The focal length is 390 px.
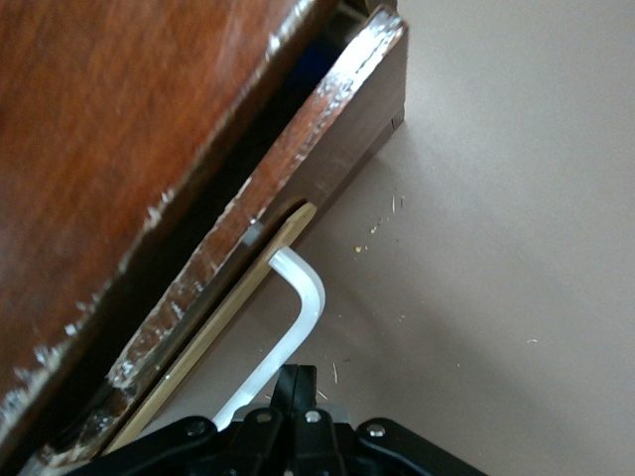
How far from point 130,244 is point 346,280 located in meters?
0.216

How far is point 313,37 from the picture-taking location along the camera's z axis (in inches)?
3.60

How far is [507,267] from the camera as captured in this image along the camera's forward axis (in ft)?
0.907

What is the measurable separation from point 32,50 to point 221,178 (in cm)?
6.1

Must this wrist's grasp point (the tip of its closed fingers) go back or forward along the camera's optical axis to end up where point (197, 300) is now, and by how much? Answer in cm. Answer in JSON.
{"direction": "back", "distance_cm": 4.3}

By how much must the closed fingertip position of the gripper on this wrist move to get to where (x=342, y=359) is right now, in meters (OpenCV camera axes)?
(0.028, 0.032, 0.146)

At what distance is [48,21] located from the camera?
0.329 ft

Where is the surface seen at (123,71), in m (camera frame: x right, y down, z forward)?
(-0.050, -0.043, 0.097)

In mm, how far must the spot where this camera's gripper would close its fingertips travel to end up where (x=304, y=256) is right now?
154

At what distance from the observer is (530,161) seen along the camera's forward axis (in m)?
0.267

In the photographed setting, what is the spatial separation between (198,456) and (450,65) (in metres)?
0.280

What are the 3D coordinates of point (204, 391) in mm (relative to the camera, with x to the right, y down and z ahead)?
(-103, 133, 341)

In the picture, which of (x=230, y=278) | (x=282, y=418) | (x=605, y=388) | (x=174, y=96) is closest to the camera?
(x=174, y=96)

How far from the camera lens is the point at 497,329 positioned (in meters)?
0.282

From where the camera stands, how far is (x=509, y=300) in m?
0.278

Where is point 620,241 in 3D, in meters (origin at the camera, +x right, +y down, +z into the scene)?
(0.205, -0.001, 0.260)

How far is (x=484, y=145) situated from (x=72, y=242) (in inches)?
10.21

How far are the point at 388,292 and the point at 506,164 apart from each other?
12.6 cm

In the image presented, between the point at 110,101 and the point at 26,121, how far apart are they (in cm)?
2.7

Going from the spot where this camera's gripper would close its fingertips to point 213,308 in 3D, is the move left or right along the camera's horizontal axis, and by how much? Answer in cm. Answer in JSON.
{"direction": "left", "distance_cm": 3.2}

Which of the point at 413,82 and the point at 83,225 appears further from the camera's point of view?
the point at 413,82

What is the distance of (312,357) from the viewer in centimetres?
31.6

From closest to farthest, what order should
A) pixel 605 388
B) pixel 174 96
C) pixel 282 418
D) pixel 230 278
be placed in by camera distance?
1. pixel 174 96
2. pixel 282 418
3. pixel 230 278
4. pixel 605 388

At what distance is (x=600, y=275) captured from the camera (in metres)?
0.264

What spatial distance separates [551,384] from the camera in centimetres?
27.8
